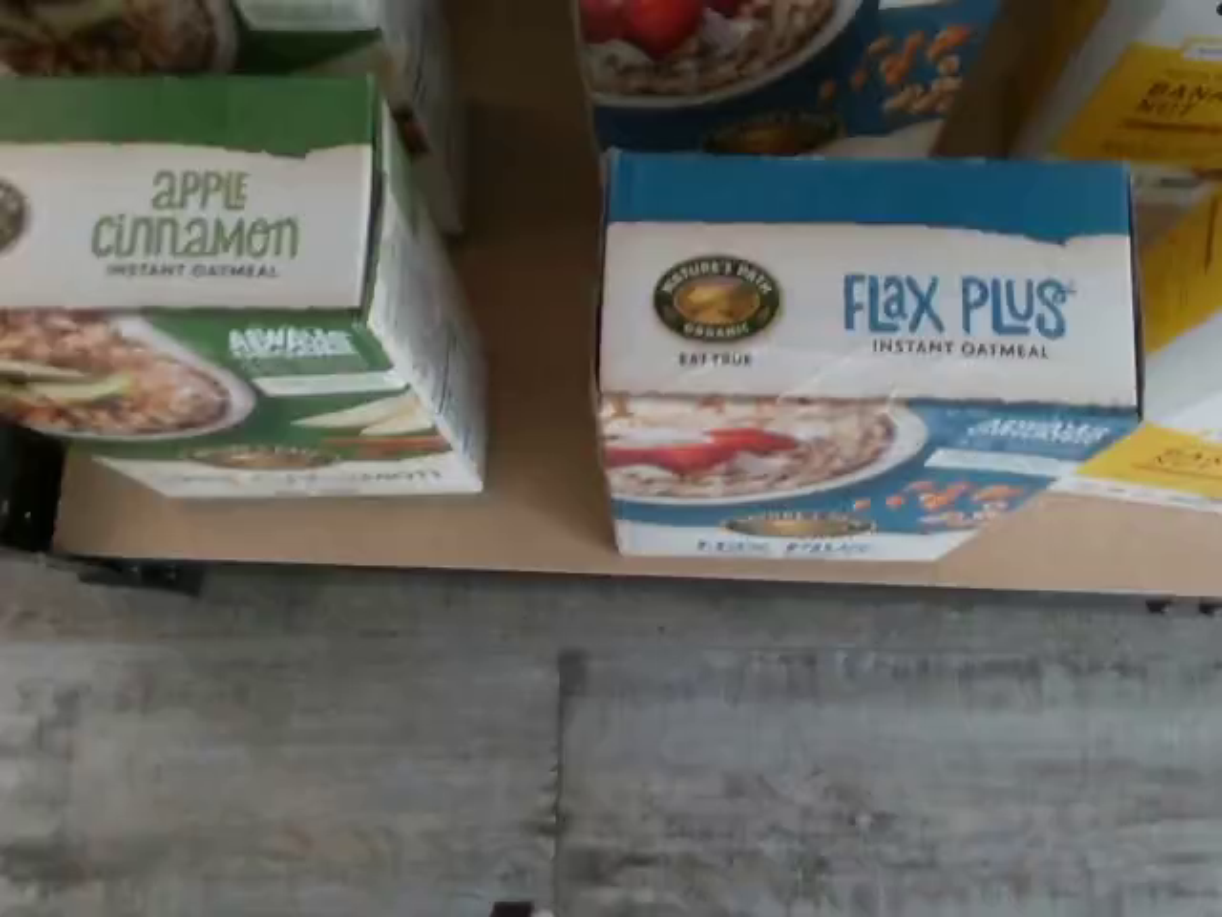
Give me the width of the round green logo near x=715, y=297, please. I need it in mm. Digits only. 21
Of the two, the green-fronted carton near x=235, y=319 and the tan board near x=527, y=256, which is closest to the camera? green-fronted carton
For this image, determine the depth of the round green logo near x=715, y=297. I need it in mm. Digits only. 267
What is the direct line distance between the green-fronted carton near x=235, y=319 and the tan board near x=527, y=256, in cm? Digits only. 22.6
